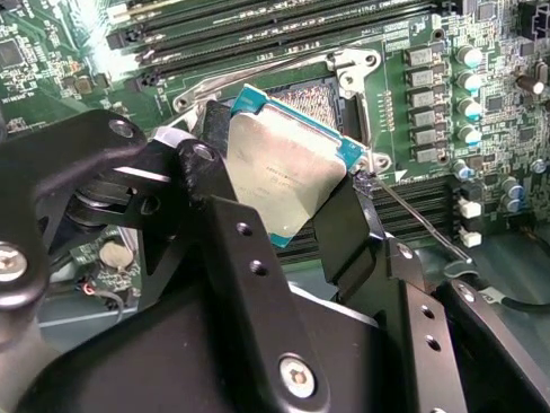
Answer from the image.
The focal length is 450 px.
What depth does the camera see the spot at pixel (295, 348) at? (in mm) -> Approx. 70 mm.
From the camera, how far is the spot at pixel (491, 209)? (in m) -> Approx. 0.260 m.
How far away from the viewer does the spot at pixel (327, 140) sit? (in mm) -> Approx. 142 mm.
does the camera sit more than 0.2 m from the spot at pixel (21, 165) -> No.
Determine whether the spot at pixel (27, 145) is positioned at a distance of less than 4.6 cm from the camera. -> No.
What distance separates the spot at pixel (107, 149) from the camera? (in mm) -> Approx. 96 mm.
